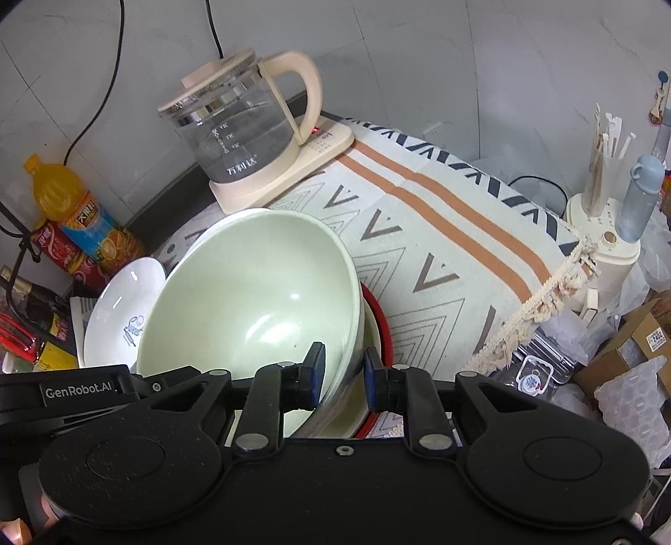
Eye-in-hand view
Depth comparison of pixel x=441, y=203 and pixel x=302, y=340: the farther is pixel x=441, y=203.
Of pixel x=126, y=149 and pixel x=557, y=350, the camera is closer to pixel x=126, y=149.
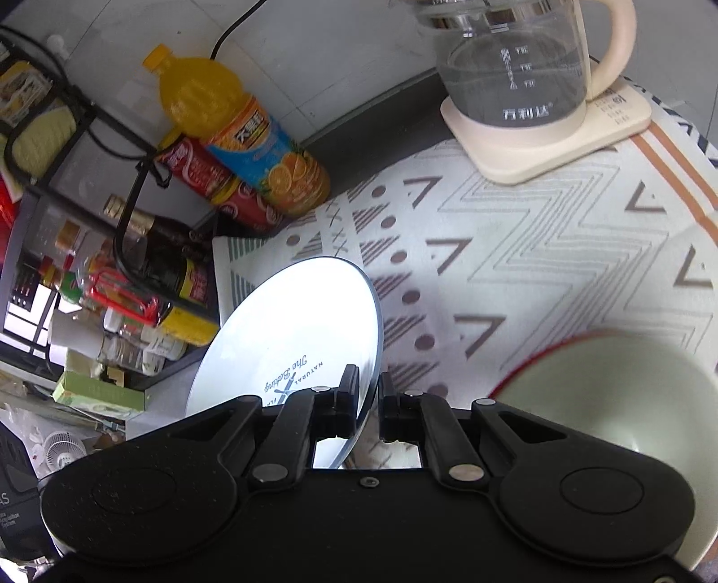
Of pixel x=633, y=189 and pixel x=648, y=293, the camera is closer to pixel x=648, y=293.
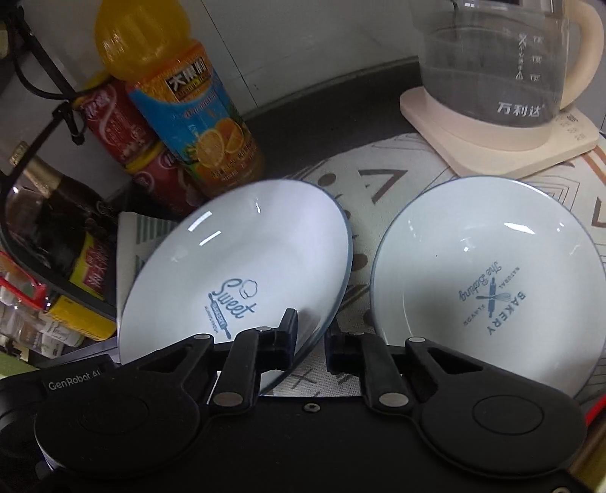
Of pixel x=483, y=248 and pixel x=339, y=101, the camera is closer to pixel x=483, y=248.
